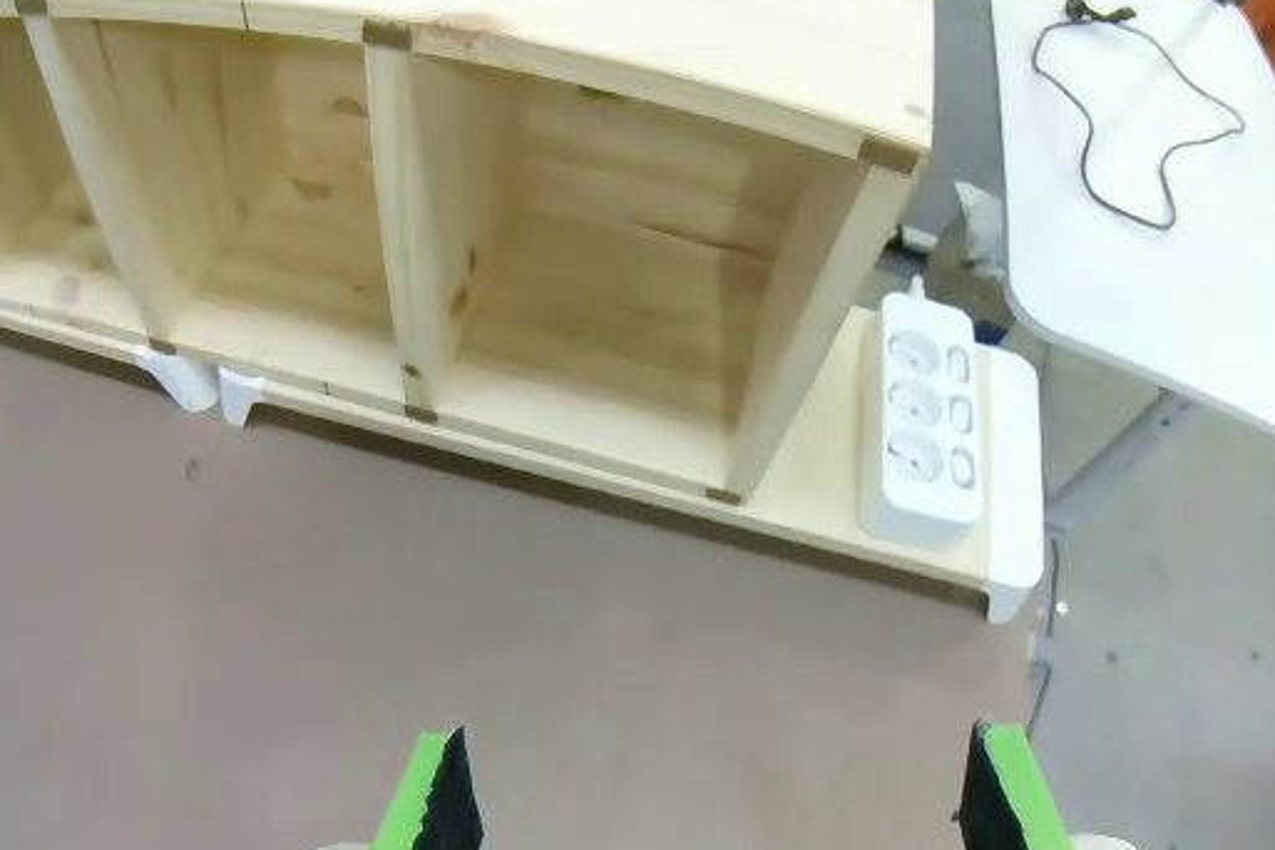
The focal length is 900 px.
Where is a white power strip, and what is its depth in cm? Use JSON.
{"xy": [920, 356], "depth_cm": 58.7}
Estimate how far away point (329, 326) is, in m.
0.532
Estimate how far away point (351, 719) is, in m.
0.493
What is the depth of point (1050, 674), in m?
1.617
